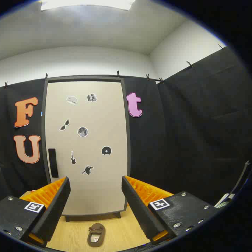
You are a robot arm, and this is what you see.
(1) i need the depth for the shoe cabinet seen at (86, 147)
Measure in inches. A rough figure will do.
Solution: It's roughly 12 in from the lens.
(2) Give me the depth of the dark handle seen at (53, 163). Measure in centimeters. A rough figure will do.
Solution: 25 cm from the camera.
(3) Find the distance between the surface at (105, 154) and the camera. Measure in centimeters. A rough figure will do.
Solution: 31 cm.
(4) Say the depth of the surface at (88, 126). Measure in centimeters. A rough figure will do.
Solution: 31 cm or so.
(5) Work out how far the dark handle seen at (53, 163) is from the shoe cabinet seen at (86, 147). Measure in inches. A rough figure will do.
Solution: Close to 4 in.
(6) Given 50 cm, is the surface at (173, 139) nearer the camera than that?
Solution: nope
